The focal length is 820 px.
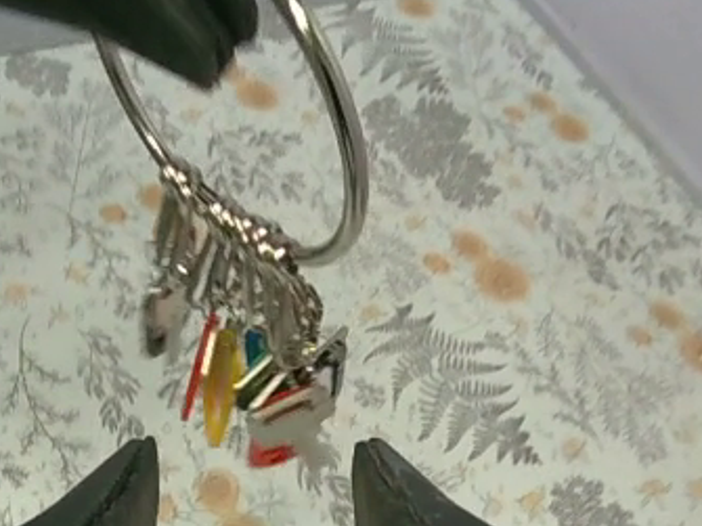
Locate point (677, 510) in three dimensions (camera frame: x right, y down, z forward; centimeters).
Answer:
(23.0, 17.6, 59.0)

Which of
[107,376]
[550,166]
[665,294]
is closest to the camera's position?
[107,376]

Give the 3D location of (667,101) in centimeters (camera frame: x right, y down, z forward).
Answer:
(30.5, -15.4, 85.5)

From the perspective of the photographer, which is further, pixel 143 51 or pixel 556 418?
pixel 556 418

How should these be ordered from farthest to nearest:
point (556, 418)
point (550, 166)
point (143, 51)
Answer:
point (550, 166), point (556, 418), point (143, 51)

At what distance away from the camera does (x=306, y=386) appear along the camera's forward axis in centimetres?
22.2

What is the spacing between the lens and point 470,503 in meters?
0.556

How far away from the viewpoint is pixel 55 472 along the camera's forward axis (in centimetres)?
50.3

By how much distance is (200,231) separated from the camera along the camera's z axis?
206 mm

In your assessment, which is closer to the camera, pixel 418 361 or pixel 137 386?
pixel 137 386

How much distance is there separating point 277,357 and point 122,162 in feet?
1.677

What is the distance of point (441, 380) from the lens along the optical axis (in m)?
0.616

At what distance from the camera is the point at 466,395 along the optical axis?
61.2 centimetres

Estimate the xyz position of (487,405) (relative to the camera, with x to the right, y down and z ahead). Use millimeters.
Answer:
(99, 106, 610)

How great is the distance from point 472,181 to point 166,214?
572 millimetres

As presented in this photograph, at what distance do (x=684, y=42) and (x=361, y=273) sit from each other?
1.318 feet

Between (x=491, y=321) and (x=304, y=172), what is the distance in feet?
0.668

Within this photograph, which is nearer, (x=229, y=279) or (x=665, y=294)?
(x=229, y=279)

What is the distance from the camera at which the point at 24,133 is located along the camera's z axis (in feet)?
2.239

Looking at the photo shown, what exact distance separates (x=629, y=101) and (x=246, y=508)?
594 millimetres

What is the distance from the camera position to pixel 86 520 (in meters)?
0.095

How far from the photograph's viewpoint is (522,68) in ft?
2.894

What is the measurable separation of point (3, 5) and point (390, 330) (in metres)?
0.486
